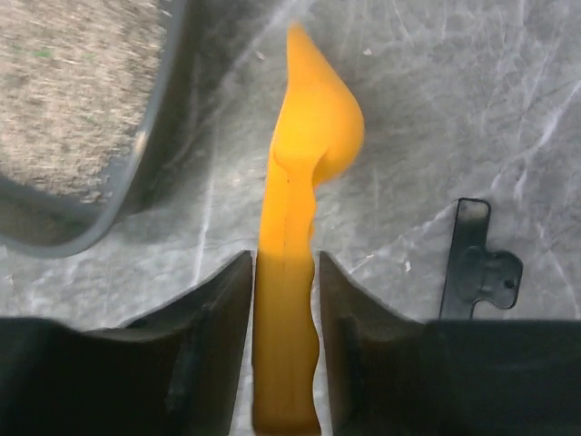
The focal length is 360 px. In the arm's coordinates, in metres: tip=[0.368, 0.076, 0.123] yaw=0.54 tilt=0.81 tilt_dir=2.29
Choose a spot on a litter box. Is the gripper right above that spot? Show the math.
Litter box: pixel (43, 224)
Going straight down, the gripper lands at: (284, 260)
Gap right in the picture ≈ -0.201 m
Gap up in the picture ≈ 0.004 m
Picture right, in the arm's axes = (cos(yaw), sin(yaw)) = (cos(0.54), sin(0.54)) = (0.858, 0.514)
Picture up, in the arm's axes = (-sin(yaw), cos(yaw)) = (-0.514, 0.858)
Move = gap right * picture right + gap up * picture up = -0.201 * (0.858, 0.514) + 0.004 * (-0.514, 0.858) = (-0.175, -0.100) m
Goal = tip + move = (0.368, 0.076) + (-0.175, -0.100) = (0.193, -0.024) m
Length of the move = sqrt((-0.175)^2 + (-0.100)^2) = 0.202 m
Lined up (within 0.02 m)? 0.202 >= 0.02, so no
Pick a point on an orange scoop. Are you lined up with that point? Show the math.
Orange scoop: pixel (318, 138)
Going straight down, the gripper lands at: (284, 260)
Gap right in the picture ≈ 0.010 m
Gap up in the picture ≈ 0.054 m
Picture right, in the arm's axes = (cos(yaw), sin(yaw)) = (cos(0.54), sin(0.54)) = (0.858, 0.514)
Picture up, in the arm's axes = (-sin(yaw), cos(yaw)) = (-0.514, 0.858)
Move = gap right * picture right + gap up * picture up = 0.010 * (0.858, 0.514) + 0.054 * (-0.514, 0.858) = (-0.019, 0.051) m
Goal = tip + move = (0.368, 0.076) + (-0.019, 0.051) = (0.349, 0.127) m
Length of the move = sqrt((-0.019)^2 + 0.051^2) = 0.054 m
Lined up (within 0.02 m)? 0.054 >= 0.02, so no
